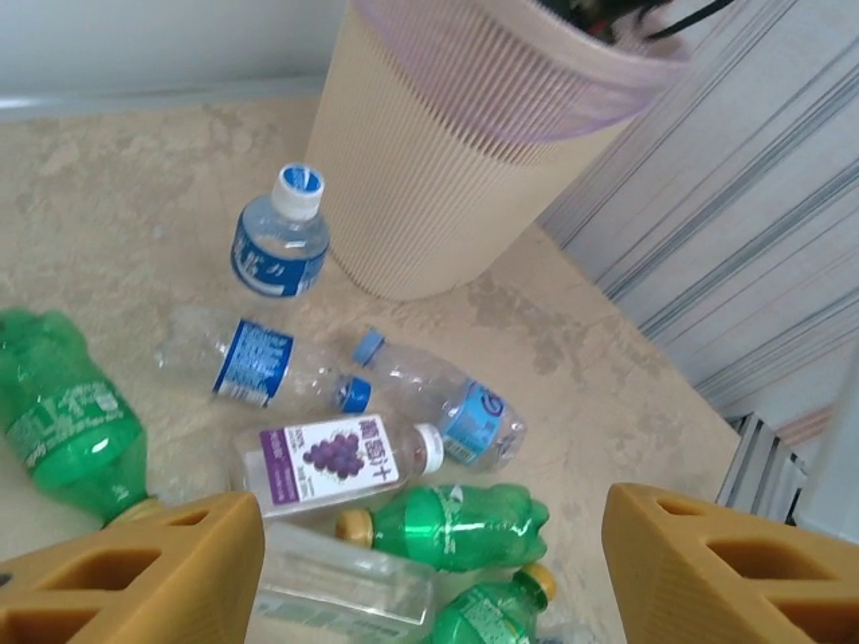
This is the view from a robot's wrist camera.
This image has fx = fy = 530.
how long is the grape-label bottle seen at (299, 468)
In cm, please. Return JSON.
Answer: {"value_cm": 15.6}
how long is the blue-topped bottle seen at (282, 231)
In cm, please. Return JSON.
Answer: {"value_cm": 9.5}
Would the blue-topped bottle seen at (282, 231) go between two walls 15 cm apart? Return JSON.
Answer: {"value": true}
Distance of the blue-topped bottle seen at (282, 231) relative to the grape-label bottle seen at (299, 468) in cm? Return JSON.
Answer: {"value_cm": 15.9}
